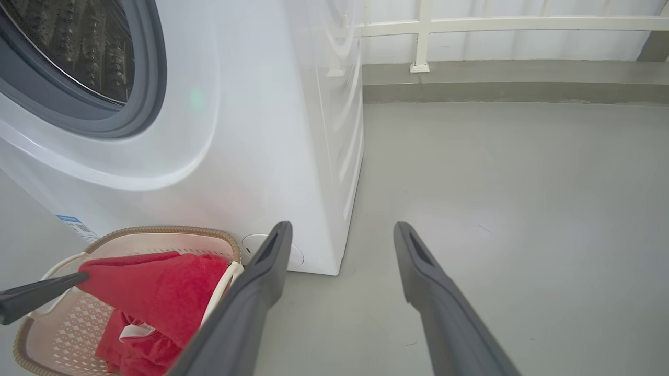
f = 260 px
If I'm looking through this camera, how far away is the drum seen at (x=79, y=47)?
486 millimetres

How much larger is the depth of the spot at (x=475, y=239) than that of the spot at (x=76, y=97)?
146 millimetres

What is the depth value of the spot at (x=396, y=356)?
388 millimetres

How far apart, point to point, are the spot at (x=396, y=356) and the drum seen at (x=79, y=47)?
820 millimetres

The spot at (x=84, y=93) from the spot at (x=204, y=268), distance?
334 millimetres

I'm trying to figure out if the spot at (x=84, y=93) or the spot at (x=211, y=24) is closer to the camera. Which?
The spot at (x=211, y=24)

